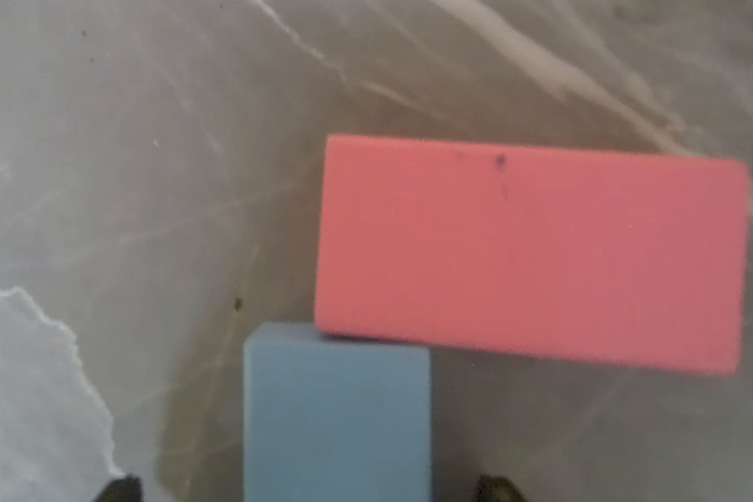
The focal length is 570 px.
How long is the red block at pixel (484, 246), measured along its longest visible side in millimetres? Roughly is fine.
Around 60 millimeters
